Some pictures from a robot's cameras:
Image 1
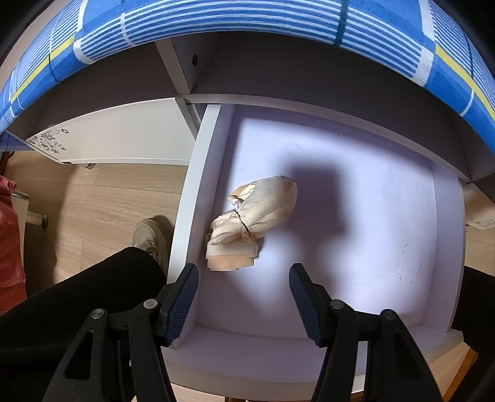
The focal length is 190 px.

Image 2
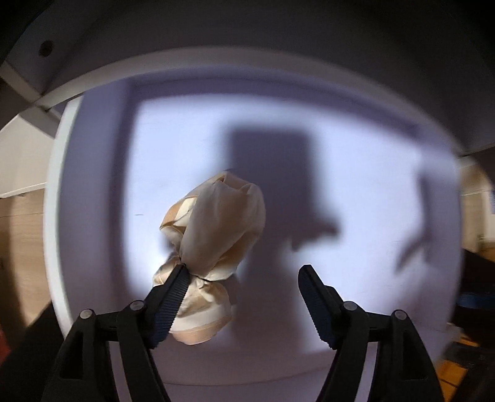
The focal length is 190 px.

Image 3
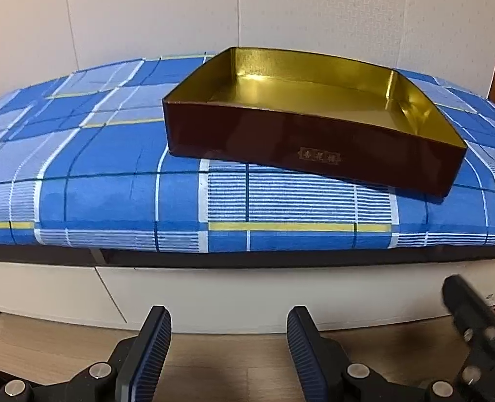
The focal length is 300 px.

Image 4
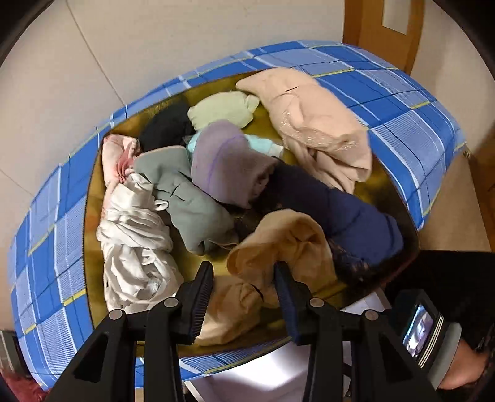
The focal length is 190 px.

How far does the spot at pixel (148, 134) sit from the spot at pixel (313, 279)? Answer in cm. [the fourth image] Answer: That's roughly 23.2 cm.
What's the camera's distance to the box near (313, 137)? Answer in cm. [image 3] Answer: Its depth is about 23.7 cm.
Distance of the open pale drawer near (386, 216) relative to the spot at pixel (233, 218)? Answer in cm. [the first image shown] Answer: Close to 22.9 cm.
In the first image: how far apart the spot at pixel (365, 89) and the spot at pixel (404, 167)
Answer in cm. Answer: Roughly 15.9 cm in a straight line.
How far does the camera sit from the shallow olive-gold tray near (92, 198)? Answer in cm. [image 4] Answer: I'd say 16.3 cm.
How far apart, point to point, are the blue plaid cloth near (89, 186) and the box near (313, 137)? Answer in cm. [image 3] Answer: Around 20.5 cm, point to point.
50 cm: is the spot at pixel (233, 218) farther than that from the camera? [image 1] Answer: no
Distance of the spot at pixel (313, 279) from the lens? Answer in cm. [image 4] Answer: Estimated at 11.0 cm.
